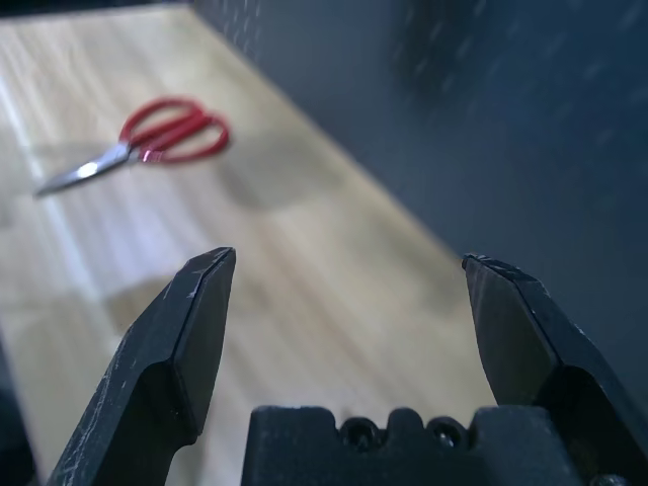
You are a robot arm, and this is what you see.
Input: From the camera's point of view, is the red-handled scissors at (153, 142) more than 20cm away?
Output: yes
Input: distance from camera to the spot at (80, 138) in centimeters? No need to be exact.
Output: 35
Input: Checking: how far is the spot at (598, 25) from my camera right now in centimeters? No need to be exact.
Output: 19
Input: Judging by depth only, is the spot at (429, 148) nearer to the viewer than the spot at (205, 37)?
Output: yes
Input: Check whether the distance from the camera to the spot at (474, 30) exceeds 48cm.
Output: no
Input: What depth would a depth sensor at the camera report for the spot at (502, 362) in centimeters? No need to be exact.
Output: 10
Input: Checking: how far is the spot at (504, 372) from my camera right now in centimeters? No need to be exact.
Output: 10
